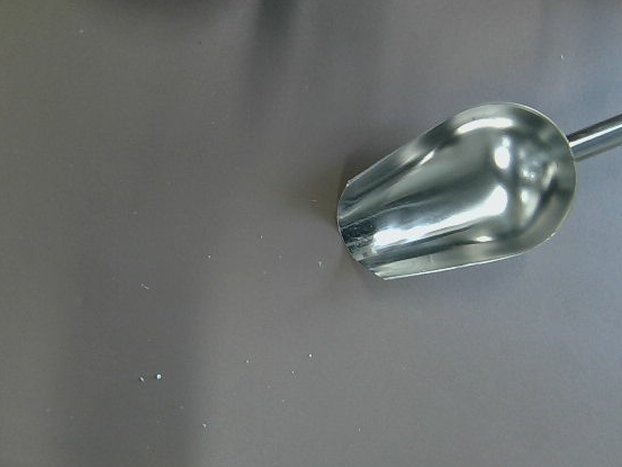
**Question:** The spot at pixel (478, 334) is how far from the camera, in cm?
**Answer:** 37.0 centimeters

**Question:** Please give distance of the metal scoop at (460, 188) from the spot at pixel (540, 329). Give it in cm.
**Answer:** 12.3 centimeters

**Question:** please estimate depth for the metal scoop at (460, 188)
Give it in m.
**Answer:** 0.339 meters

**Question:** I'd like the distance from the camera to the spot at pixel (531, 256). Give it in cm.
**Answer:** 37.5 centimeters

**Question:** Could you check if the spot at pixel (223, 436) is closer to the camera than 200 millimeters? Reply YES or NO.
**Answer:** NO

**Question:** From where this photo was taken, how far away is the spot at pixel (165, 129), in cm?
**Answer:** 34.6 centimeters

